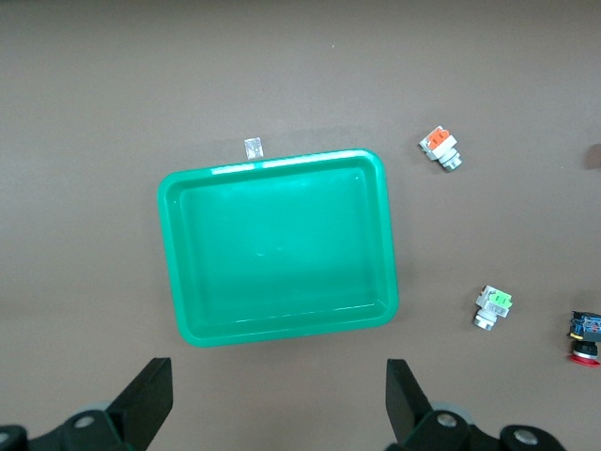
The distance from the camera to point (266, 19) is 532 millimetres.
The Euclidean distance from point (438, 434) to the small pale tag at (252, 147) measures 497 millimetres.
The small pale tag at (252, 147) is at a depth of 548 millimetres.
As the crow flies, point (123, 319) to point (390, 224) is 439 millimetres.
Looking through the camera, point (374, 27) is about 532 millimetres away.
